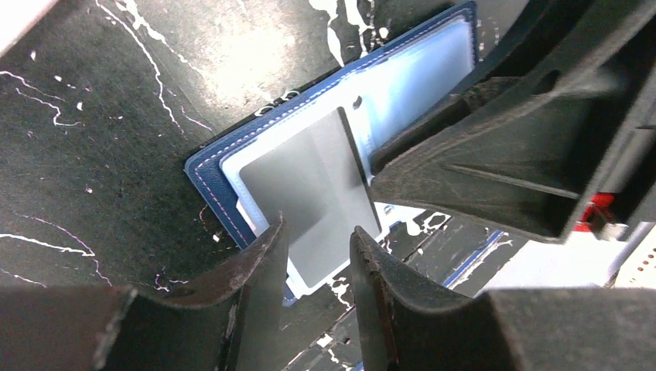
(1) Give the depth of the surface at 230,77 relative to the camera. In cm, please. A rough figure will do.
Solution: 13
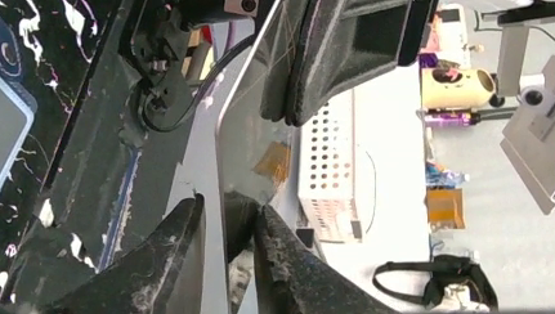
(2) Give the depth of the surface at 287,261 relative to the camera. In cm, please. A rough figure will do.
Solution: 10
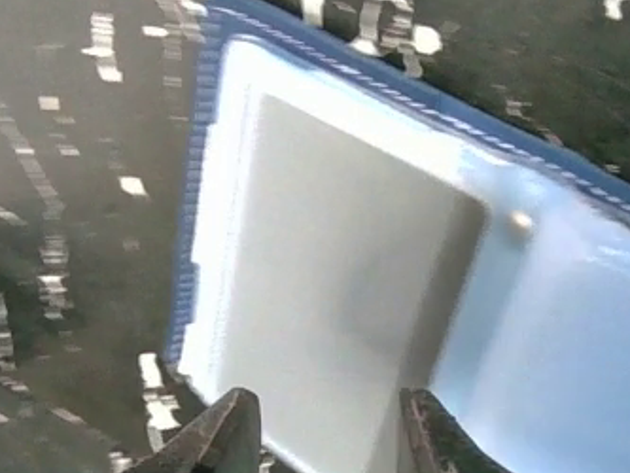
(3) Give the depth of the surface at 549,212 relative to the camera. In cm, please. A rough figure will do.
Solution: 14
